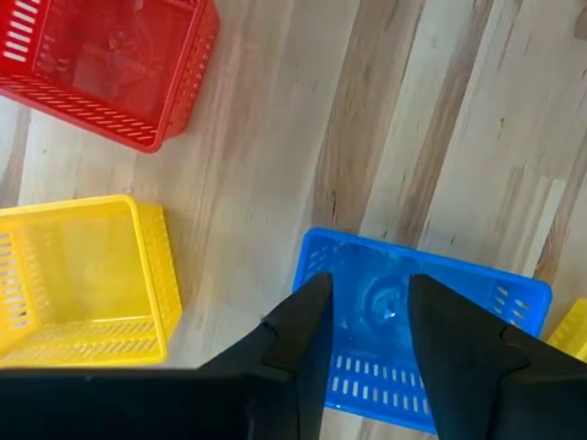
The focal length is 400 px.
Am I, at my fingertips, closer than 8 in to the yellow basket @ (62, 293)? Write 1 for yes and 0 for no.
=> 0
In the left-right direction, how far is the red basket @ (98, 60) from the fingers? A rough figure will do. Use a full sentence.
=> Taken left-right from the claw, the red basket @ (98, 60) is located 8 in to the left.
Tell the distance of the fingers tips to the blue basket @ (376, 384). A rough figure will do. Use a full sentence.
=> The distance separating the blue basket @ (376, 384) from the fingertips is 8 in.
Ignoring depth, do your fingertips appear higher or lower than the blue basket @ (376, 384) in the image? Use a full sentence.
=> In the image, the fingertips appear higher than the blue basket @ (376, 384).
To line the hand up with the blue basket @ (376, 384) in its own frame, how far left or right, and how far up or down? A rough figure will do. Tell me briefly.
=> Move 1 in to the right and 6 in down.
